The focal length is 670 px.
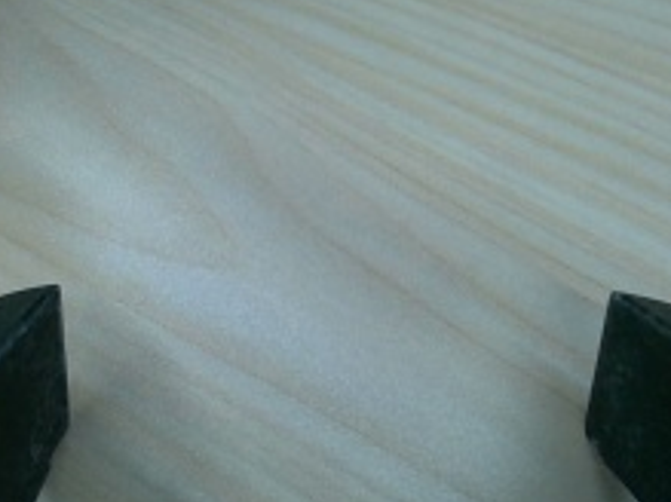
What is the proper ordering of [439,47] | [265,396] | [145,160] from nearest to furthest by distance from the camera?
[265,396]
[145,160]
[439,47]

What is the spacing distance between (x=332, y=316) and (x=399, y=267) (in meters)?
0.01

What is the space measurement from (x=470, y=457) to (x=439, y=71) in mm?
79

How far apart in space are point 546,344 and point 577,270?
16 mm

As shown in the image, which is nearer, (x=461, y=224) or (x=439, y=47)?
(x=461, y=224)

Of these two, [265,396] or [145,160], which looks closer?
[265,396]

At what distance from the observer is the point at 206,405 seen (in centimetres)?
10.2

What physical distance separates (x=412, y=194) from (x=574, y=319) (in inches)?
1.40

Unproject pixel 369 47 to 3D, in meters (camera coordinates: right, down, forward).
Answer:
(0.007, -0.043, 0.143)

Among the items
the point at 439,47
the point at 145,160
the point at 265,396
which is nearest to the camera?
the point at 265,396

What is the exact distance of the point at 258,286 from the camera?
114 millimetres

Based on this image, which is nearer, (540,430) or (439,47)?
(540,430)

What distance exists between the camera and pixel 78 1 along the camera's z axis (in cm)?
14.4

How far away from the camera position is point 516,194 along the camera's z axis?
12.8cm

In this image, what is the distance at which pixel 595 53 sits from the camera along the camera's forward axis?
147 mm

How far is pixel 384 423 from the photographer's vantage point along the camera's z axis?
0.341ft

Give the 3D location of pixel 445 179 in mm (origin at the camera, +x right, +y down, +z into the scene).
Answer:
(20, -13, 128)

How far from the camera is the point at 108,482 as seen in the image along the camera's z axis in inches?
3.73

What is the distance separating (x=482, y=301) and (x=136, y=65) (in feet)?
0.27

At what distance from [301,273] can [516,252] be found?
0.126 feet

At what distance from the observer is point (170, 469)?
97mm

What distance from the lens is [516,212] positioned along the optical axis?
0.414 feet

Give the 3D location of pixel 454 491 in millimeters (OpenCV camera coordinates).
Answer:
(18, 36, 100)
